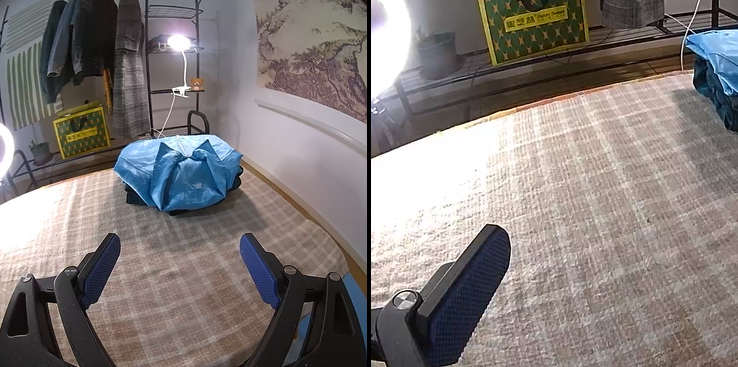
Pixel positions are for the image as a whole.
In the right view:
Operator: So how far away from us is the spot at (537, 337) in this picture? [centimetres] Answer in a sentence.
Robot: Relative to the camera, the spot at (537, 337) sits at a depth of 30.3 cm.
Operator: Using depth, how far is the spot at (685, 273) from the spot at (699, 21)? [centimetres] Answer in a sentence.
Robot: As the crow flies, the spot at (685, 273) to the spot at (699, 21) is 120.5 cm.
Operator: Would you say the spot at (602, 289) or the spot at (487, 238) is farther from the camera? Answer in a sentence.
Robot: Ranking the spot at (602, 289) and the spot at (487, 238) by depth, the farther comes out as the spot at (602, 289).
